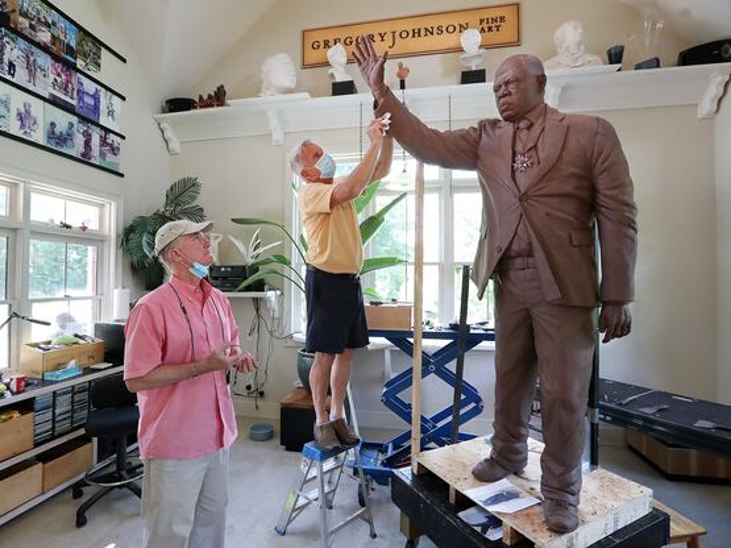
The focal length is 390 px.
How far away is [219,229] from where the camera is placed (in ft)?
13.3

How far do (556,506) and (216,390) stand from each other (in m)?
1.18

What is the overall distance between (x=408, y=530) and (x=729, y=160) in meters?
3.54

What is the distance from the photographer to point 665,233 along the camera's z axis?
10.9 feet

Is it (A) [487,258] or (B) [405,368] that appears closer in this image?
(A) [487,258]

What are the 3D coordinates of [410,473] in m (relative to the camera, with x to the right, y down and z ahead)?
(0.18, 0.83, 1.63)

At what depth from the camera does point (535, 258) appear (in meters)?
1.24

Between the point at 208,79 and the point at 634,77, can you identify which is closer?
the point at 634,77

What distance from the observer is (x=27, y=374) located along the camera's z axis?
2.51 meters

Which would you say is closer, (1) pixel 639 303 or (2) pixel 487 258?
(2) pixel 487 258

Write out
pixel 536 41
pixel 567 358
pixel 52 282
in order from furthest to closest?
pixel 536 41 > pixel 52 282 > pixel 567 358

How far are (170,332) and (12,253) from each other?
7.30ft

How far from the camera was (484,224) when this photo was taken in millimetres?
1431

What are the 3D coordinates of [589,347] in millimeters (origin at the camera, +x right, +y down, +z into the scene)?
(688, 225, 1227)

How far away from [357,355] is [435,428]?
1192 millimetres

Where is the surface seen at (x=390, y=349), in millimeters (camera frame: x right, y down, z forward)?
(227, 697, 3616)

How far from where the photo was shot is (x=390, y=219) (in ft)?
12.7

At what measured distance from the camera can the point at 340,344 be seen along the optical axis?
1.75 meters

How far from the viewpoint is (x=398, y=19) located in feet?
12.3

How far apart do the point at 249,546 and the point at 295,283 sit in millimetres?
1983

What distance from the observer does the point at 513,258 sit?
1.30m

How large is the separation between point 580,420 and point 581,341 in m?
0.24

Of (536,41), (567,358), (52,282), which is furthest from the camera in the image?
(536,41)
